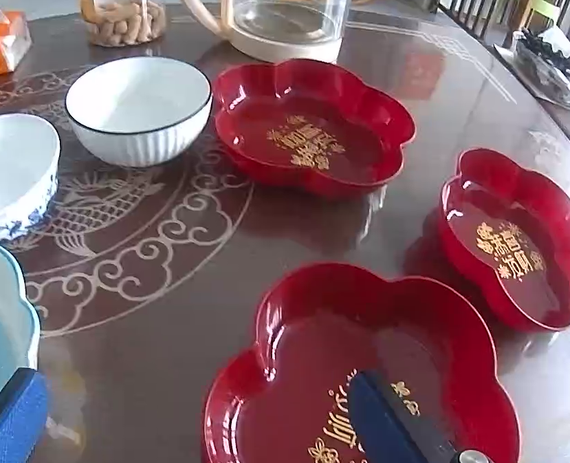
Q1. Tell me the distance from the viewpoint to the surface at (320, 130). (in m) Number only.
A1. 0.384

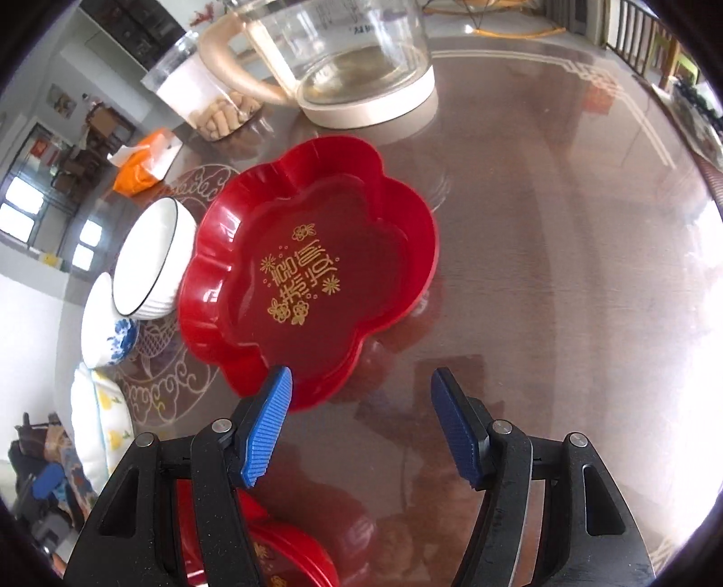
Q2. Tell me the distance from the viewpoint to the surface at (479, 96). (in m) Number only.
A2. 0.193

